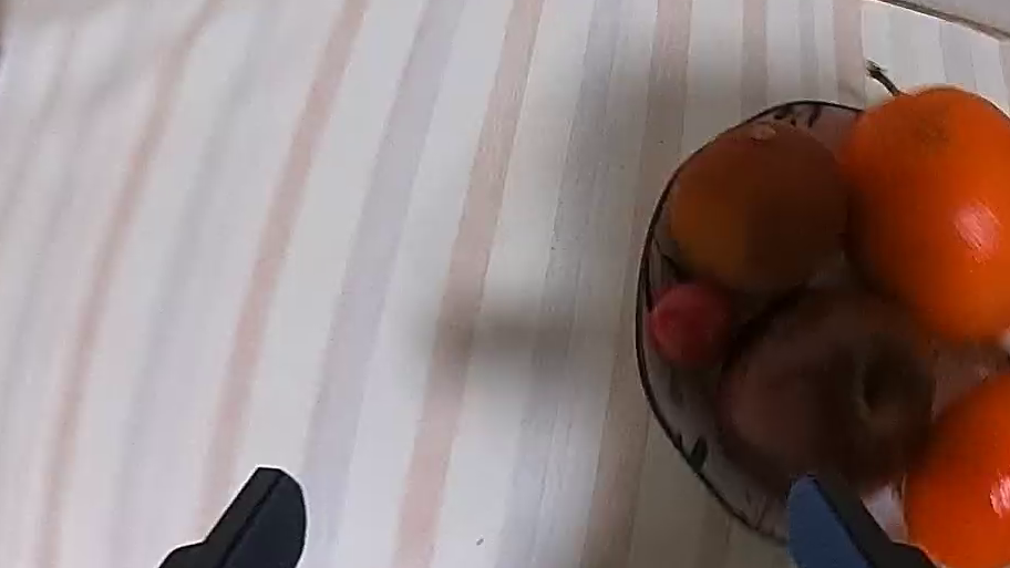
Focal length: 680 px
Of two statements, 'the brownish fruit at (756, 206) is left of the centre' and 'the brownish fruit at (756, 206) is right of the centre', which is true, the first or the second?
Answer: the second
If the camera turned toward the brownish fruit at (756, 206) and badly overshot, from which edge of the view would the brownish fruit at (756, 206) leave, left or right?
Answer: left
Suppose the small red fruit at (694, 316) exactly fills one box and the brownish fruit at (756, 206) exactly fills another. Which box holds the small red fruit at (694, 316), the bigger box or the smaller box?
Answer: the smaller box
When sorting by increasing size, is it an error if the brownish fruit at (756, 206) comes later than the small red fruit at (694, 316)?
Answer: no
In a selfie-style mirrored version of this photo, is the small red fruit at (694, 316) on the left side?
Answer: yes
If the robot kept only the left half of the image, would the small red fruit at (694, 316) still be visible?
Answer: no
